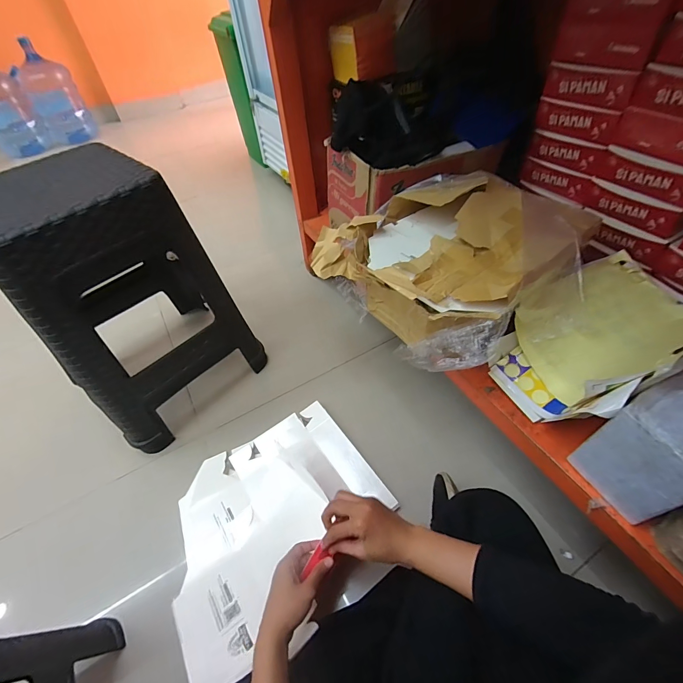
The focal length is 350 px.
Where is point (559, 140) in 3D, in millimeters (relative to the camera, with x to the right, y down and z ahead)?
(467, -430, 743)

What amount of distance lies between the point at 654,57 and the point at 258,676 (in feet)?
3.381

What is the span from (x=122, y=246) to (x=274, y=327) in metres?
0.465

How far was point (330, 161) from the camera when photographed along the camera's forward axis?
817 mm

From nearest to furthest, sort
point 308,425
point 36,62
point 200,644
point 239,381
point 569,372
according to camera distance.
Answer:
point 200,644 < point 569,372 < point 308,425 < point 239,381 < point 36,62

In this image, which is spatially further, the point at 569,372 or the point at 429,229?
the point at 429,229

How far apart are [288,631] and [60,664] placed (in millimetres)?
306

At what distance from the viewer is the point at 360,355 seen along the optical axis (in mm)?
940

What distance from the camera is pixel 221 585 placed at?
22.48 inches

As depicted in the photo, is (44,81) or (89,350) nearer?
(89,350)

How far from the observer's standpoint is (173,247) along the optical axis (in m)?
0.624

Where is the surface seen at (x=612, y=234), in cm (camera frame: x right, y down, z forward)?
(57.1, -22.6, 73.1)

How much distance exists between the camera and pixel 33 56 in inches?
72.79

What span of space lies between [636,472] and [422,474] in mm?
359

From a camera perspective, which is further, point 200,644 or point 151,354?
point 151,354

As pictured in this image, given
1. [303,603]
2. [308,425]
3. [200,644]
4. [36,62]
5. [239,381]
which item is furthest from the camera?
[36,62]

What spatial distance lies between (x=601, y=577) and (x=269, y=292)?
1006 millimetres

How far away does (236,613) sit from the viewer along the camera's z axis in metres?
0.532

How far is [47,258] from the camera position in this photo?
1.633ft

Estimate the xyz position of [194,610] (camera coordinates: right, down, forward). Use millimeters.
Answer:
(-229, 421, 544)

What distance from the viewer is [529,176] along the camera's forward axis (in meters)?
0.838

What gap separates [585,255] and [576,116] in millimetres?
286

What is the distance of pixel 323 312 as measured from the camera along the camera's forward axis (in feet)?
3.246
